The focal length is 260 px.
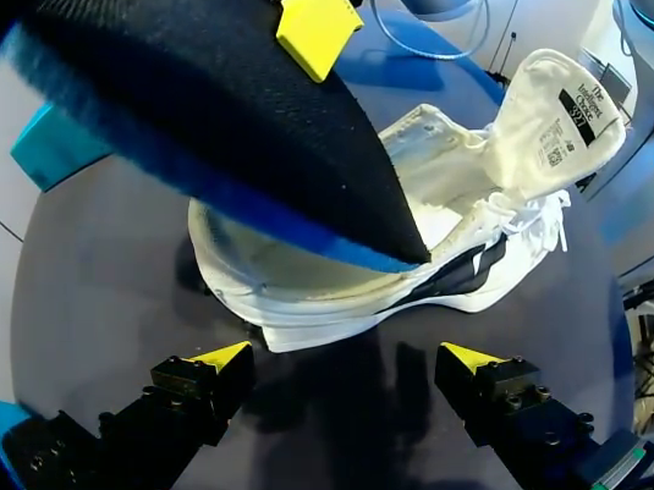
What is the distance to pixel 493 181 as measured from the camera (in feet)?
0.448

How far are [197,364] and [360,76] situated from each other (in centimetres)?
40.2

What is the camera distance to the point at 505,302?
18.0 centimetres

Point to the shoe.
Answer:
(446, 230)

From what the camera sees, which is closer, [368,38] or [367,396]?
[367,396]

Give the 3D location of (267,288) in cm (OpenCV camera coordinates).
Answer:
(-2.4, 1.7, 9.9)

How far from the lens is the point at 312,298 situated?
0.344ft

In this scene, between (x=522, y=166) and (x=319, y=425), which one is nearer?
(x=522, y=166)

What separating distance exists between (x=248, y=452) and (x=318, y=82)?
0.708ft

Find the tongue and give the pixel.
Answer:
(558, 110)

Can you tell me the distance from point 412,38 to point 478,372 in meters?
0.665

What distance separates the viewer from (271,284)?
0.325 feet

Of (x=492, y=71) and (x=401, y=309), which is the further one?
(x=492, y=71)

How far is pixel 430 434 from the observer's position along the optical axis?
0.139 m

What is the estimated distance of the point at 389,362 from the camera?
0.166 m

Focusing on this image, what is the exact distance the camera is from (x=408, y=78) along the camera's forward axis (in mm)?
333

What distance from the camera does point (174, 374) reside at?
6.6 cm

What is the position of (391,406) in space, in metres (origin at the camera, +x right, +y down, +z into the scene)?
(0.043, 0.113, 0.151)

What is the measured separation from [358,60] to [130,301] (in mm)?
468

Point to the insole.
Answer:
(204, 84)
